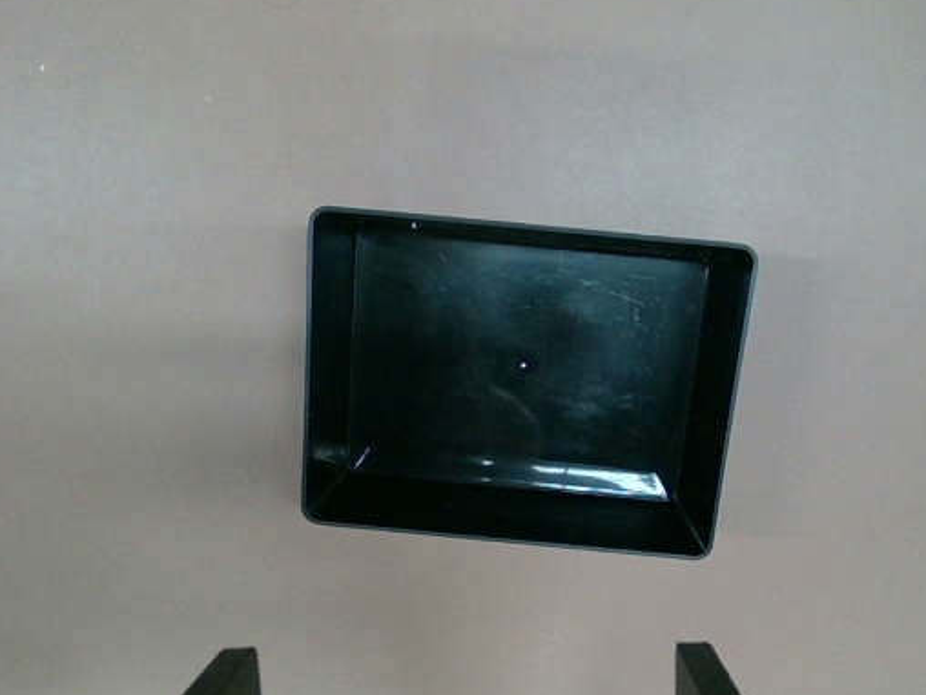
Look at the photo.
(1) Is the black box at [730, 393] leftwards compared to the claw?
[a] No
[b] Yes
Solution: a
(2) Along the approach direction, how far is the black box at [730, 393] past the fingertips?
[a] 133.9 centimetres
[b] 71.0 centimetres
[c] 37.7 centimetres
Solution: c
